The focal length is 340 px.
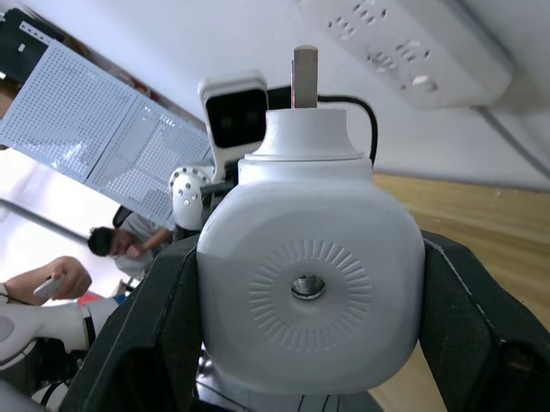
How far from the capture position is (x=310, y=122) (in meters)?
0.084

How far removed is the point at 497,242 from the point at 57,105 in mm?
1532

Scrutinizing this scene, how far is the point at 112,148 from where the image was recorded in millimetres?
1395

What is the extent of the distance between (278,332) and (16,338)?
32.6 cm

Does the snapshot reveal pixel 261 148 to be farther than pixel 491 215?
No

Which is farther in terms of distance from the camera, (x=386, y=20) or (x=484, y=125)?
(x=484, y=125)

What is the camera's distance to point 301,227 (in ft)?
0.260

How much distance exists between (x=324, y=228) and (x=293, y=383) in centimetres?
4.1

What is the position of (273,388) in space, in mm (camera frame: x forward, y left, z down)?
(86, 0, 48)

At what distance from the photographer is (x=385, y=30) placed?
21.8 centimetres

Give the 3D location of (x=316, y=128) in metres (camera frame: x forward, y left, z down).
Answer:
(0.085, -0.010, -0.019)

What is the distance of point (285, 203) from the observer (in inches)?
3.11

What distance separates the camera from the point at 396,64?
24.3cm

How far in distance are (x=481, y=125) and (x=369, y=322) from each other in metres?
0.289

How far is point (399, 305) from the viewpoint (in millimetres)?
81

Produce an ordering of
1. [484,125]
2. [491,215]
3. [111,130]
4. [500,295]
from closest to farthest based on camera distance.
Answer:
1. [500,295]
2. [484,125]
3. [491,215]
4. [111,130]

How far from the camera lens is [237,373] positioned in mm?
86

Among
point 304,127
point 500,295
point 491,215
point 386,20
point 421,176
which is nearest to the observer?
point 500,295

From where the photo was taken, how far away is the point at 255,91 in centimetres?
22.2

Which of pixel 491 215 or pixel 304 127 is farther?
pixel 491 215

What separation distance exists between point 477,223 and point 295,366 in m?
0.382

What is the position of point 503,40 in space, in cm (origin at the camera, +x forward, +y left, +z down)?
(21.0, -14.5, -10.4)
